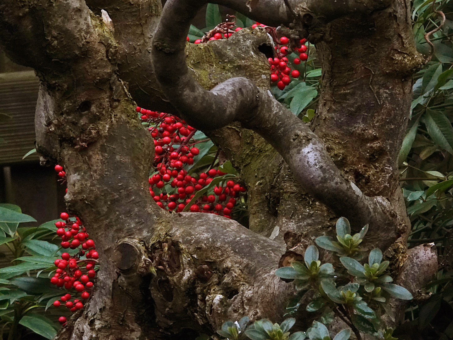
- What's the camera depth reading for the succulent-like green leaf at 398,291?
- Somewhere near 35.1 inches.
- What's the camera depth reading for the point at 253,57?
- Somewhere near 52.8 inches.
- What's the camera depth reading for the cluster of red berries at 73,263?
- Somewhere near 53.4 inches.
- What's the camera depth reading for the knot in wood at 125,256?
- Somewhere near 42.1 inches.
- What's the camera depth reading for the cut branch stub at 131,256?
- Somewhere near 42.0 inches.
